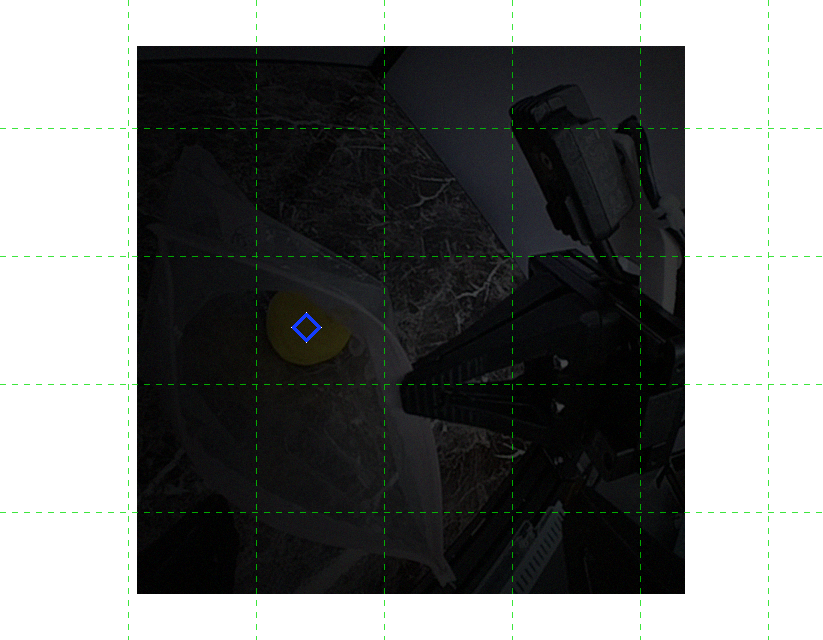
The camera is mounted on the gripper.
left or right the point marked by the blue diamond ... left
